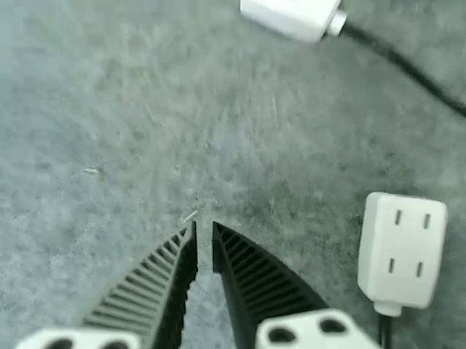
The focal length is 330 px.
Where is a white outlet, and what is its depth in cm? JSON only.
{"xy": [405, 251], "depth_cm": 13.2}
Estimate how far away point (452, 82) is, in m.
0.16
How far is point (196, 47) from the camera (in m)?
0.17
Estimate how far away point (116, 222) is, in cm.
15.9
